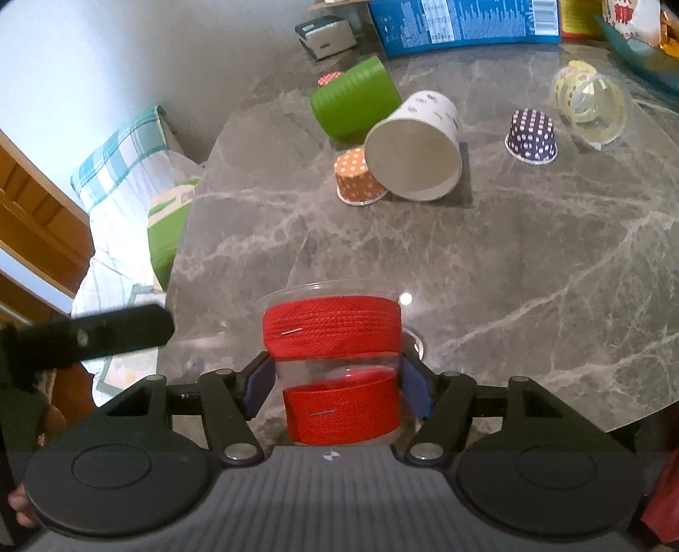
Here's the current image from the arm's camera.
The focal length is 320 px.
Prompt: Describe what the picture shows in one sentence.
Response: A black gripper holds a clear cup wrapped in red bands over a grey marble-patterned table, with paper cups, small baking cups and boxes farther back.

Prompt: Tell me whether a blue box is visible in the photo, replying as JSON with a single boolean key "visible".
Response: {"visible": true}

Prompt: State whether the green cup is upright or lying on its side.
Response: Lying on its side

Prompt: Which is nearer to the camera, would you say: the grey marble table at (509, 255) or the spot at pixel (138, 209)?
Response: The grey marble table at (509, 255)

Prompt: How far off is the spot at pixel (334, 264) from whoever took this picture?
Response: 22.9 centimeters

